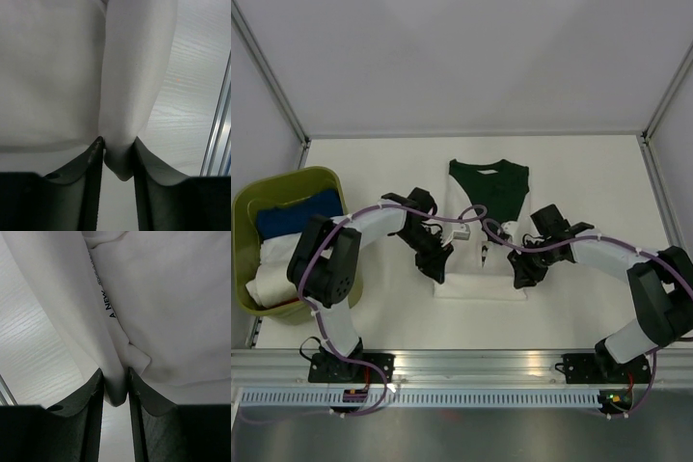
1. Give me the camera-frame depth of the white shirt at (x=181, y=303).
13.7 cm
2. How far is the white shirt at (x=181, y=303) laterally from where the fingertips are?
right: 4.9 cm
